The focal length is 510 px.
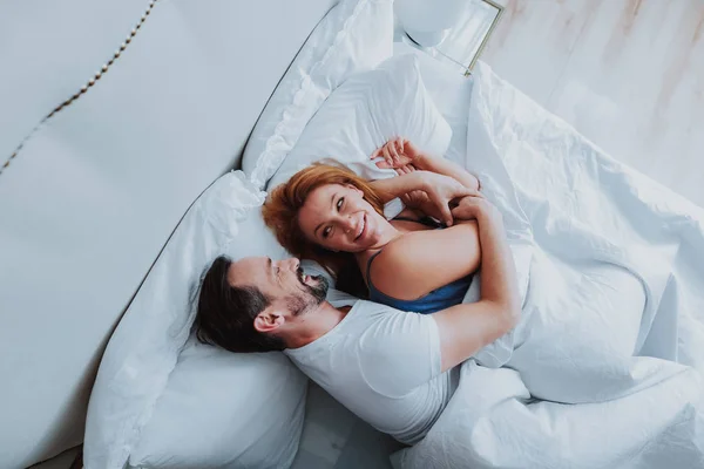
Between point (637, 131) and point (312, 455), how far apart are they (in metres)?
1.68

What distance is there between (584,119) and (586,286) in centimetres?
108

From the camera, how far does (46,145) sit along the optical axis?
56cm

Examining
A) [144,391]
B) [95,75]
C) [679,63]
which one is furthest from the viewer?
[679,63]

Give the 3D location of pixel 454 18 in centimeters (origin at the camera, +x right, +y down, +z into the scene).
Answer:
(30, -63, 149)

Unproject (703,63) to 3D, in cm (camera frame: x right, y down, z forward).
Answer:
(145, -70, 210)

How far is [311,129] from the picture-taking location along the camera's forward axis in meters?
1.14

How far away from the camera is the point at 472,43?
72.4 inches

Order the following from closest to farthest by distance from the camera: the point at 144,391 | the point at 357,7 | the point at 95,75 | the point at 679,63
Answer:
the point at 95,75 < the point at 144,391 < the point at 357,7 < the point at 679,63

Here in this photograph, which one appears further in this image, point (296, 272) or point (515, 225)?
point (515, 225)

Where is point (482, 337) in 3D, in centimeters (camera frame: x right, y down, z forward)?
(24, 19, 94)

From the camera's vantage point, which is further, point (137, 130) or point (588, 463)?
point (588, 463)

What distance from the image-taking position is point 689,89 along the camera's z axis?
2.04 meters

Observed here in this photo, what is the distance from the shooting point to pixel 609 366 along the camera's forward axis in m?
0.96

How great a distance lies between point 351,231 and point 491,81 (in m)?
0.71

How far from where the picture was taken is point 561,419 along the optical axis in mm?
943

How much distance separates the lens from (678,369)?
993 mm

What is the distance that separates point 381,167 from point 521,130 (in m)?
0.45

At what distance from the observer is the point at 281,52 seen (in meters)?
1.06

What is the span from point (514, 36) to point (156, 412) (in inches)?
75.7

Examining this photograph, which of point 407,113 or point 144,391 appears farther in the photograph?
point 407,113

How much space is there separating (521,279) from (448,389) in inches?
10.6

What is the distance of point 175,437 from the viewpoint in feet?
2.74
